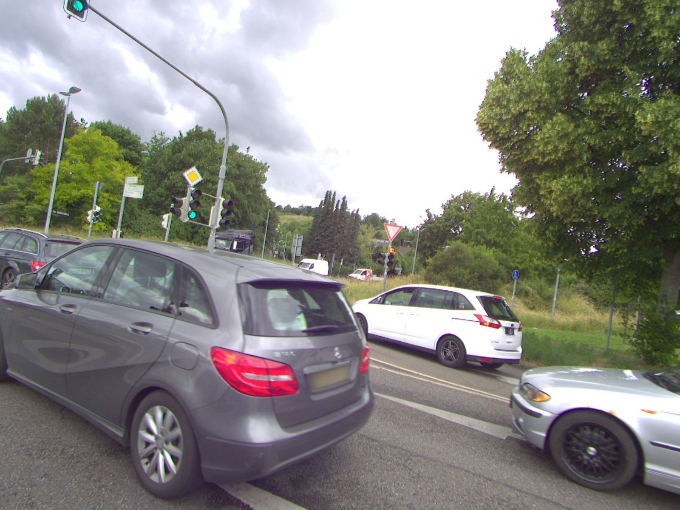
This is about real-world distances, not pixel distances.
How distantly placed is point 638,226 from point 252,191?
55.4 metres

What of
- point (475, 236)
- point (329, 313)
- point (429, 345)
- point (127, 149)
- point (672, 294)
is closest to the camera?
point (329, 313)

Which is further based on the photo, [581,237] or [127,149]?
[127,149]

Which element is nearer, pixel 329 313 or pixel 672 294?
pixel 329 313

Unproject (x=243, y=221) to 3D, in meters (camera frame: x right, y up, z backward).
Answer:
(-14.47, 4.85, -62.29)

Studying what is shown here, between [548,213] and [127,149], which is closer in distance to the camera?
[548,213]

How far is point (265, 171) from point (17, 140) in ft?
99.2

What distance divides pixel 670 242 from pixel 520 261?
906 inches

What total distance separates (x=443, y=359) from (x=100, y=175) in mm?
47307

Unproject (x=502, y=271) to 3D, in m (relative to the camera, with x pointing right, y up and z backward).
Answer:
(10.39, -1.06, -27.37)

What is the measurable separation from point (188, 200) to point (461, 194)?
114 ft

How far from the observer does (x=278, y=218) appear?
72635 millimetres

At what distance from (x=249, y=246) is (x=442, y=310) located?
26570mm

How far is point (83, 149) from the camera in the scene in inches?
1866

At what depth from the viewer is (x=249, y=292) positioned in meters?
2.53

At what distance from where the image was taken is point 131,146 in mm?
61777

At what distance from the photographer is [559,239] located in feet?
39.7

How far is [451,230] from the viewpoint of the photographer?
4700cm

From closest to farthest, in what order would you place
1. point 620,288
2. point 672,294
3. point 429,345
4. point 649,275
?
point 429,345, point 672,294, point 649,275, point 620,288

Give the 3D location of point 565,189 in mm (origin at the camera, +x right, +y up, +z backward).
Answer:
(4956, 1380, -9563)

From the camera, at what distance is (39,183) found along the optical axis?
147 ft

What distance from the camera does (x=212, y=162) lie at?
185ft

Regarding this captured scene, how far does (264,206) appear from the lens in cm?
7179
